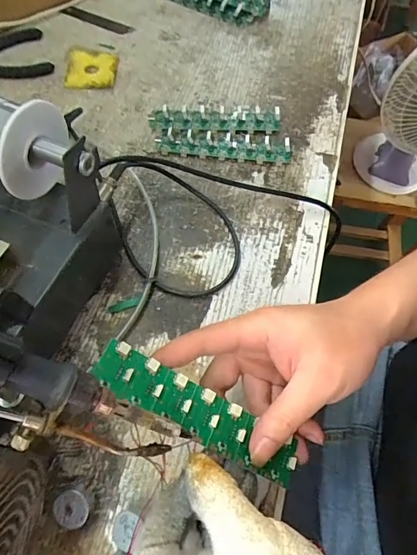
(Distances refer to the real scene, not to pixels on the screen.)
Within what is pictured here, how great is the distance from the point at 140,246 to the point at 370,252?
0.85 meters

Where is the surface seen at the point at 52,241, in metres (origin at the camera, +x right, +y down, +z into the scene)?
(-0.111, -0.026, 0.287)

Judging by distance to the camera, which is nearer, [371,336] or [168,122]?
[371,336]

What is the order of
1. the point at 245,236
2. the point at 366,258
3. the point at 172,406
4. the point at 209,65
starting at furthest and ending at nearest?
the point at 366,258 → the point at 209,65 → the point at 245,236 → the point at 172,406

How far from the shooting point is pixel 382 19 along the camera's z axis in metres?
1.19

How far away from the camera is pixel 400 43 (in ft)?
3.71

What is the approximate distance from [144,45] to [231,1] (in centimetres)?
12.3

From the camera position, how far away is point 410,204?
79.3cm

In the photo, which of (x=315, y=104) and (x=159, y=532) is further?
(x=315, y=104)

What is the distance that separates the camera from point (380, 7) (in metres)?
1.24

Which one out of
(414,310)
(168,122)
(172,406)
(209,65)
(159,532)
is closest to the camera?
(159,532)

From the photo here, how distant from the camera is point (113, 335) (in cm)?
33.4

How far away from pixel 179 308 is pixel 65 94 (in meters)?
0.29

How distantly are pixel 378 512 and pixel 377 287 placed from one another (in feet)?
0.76

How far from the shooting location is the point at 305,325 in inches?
9.83

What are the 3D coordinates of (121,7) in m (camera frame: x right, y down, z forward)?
(-0.112, -0.347, 0.519)

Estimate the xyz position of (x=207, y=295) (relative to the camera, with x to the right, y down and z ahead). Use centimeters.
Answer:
(-0.1, 1.6, 35.1)

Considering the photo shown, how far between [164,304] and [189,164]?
15.7cm

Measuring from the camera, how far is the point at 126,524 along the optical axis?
0.26 meters

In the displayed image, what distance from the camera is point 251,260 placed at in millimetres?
368

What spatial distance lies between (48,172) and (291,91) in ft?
1.01

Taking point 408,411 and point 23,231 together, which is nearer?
point 23,231

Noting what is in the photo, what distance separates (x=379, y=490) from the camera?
38.4 cm
